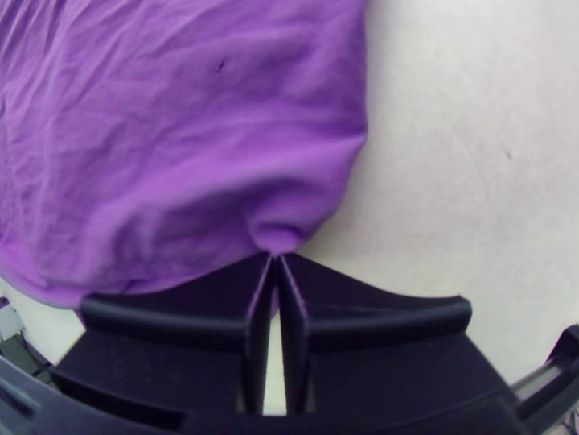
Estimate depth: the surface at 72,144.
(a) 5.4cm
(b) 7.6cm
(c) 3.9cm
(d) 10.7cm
(d) 10.7cm
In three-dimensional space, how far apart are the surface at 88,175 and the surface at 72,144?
2.0cm
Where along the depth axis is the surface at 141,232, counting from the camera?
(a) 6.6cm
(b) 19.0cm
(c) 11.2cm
(c) 11.2cm
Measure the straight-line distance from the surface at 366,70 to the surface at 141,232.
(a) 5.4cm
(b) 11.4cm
(b) 11.4cm
